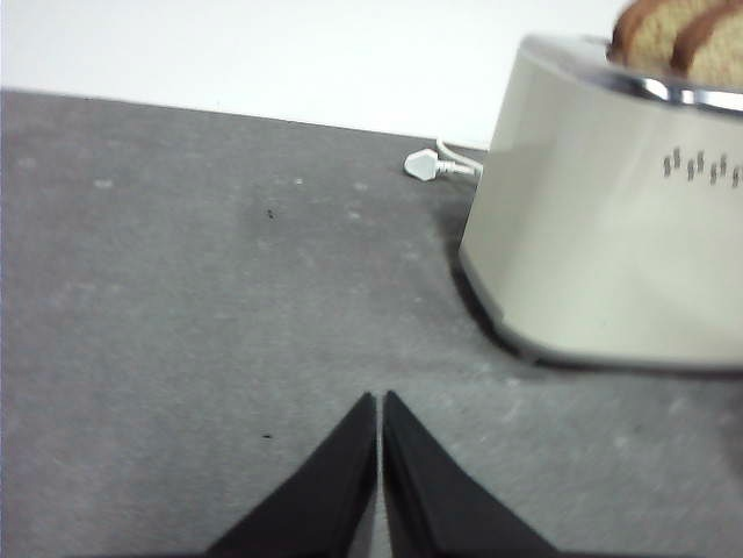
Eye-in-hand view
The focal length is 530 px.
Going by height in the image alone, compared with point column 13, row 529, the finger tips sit higher.
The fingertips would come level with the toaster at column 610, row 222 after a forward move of 17.5 centimetres.
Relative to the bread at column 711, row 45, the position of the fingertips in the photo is lower.
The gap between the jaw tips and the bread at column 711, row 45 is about 29.1 centimetres.
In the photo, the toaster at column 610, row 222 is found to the right of the gripper.
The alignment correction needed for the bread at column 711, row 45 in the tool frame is 18.0 centimetres right and 9.0 centimetres up.
